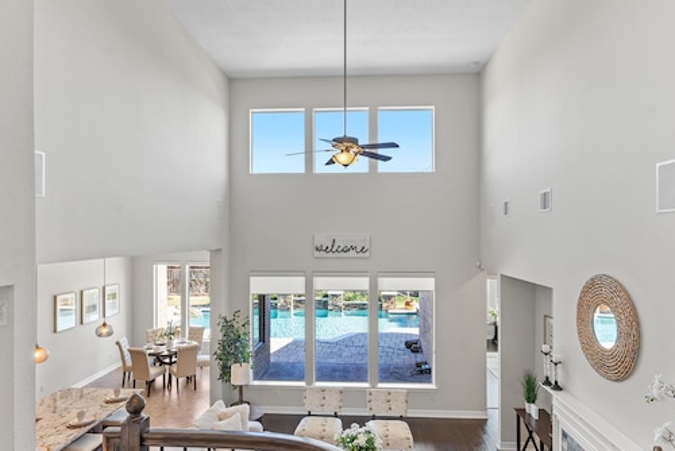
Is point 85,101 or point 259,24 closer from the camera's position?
point 85,101

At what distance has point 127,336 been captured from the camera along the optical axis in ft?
34.9

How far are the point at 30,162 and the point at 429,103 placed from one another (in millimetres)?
6458

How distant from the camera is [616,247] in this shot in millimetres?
3289

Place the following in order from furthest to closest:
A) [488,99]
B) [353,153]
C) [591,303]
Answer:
[488,99], [353,153], [591,303]

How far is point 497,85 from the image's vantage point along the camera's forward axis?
6.61m

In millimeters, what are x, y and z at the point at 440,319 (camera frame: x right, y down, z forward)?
(1810, 1651, 7559)

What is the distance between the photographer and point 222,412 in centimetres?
542

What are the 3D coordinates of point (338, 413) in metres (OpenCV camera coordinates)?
(0.01, 3.32, 7.52)

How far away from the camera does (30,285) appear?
2487 millimetres

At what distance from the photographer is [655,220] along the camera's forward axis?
2.86 m

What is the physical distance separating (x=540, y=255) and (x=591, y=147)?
4.71 ft

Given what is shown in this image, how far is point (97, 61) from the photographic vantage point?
399 cm

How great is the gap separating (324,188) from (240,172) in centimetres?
155

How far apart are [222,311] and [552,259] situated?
17.1ft

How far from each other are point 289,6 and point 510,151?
3.38 metres

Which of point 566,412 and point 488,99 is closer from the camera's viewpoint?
point 566,412

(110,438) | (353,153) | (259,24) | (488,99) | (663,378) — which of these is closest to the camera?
(110,438)

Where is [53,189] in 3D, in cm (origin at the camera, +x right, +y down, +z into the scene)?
(-218, -27, 337)

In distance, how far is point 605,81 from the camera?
3522 mm

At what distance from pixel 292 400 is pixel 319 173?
13.4ft

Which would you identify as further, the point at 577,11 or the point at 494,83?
the point at 494,83

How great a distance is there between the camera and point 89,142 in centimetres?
384
